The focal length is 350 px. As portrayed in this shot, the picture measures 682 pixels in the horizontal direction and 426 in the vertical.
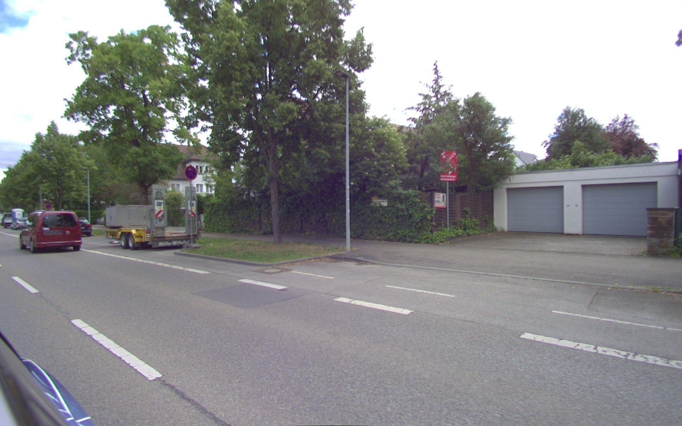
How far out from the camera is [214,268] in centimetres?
1020

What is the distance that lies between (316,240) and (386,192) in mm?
4014

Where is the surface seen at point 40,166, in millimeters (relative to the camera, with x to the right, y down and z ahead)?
(-31758, -4748, 38092)

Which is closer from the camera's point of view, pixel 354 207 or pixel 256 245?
pixel 256 245

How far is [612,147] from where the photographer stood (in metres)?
30.8

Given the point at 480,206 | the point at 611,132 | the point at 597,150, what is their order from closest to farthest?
the point at 480,206 → the point at 597,150 → the point at 611,132

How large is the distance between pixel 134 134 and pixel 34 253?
11062mm

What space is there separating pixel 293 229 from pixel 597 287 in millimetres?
14441

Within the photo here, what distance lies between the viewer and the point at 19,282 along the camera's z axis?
27.6 feet

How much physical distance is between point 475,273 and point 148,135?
2436cm

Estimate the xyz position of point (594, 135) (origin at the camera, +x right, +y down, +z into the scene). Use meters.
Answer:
(22.35, -6.41, 30.57)

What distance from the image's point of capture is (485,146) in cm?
1450

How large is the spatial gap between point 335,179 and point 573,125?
82.5 feet

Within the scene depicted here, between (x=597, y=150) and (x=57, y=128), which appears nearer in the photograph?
(x=597, y=150)

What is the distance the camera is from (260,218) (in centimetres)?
2127

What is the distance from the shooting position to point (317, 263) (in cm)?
1054

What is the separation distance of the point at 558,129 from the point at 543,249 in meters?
25.8

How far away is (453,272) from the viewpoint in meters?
8.68

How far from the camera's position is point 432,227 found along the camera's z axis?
44.5 ft

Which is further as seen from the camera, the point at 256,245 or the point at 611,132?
the point at 611,132

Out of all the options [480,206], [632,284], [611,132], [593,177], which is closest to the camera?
[632,284]

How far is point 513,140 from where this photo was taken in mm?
14407

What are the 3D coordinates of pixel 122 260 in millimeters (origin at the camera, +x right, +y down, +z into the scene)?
(-7344, 1642, 12212)
